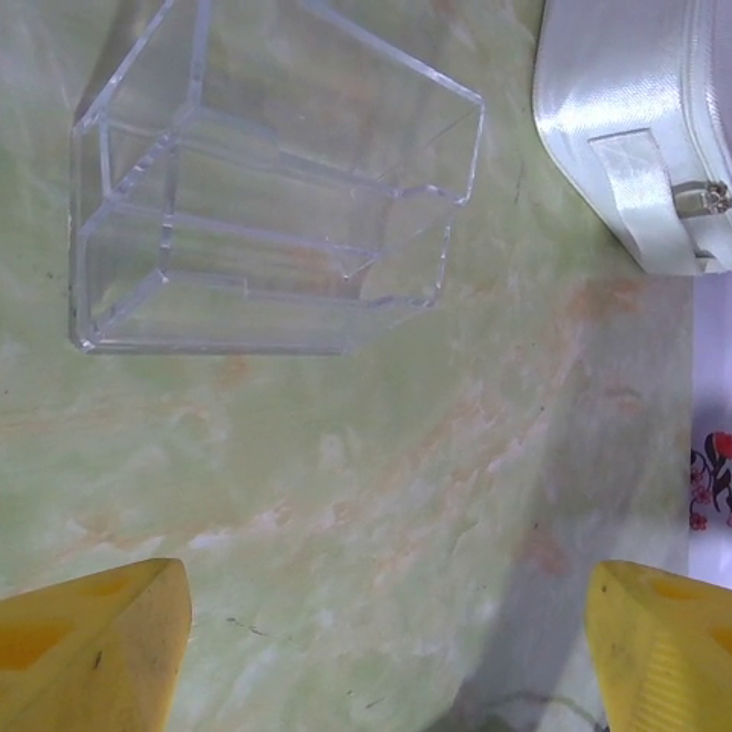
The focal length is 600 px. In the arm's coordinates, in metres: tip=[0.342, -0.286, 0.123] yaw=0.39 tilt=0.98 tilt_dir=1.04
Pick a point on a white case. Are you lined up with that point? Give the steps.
White case: pixel (670, 122)
Where the gripper would land, going straight down: (92, 472)
Gap right in the picture ≈ 0.254 m
Gap up in the picture ≈ 0.160 m
Picture right, in the arm's axes = (cos(yaw), sin(yaw)) = (cos(0.39), sin(0.39)) = (0.925, 0.380)
Picture up, in the arm's axes = (-sin(yaw), cos(yaw)) = (-0.380, 0.925)
Move = gap right × picture right + gap up × picture up = 0.254 × (0.925, 0.380) + 0.160 × (-0.380, 0.925) = (0.174, 0.245) m
Target = tip + move = (0.342, -0.286) + (0.174, 0.245) = (0.516, -0.041) m
Distance to move = √(0.174² + 0.245²) = 0.301 m
Lined up (within 0.02 m)? 0.301 ≥ 0.02, so no
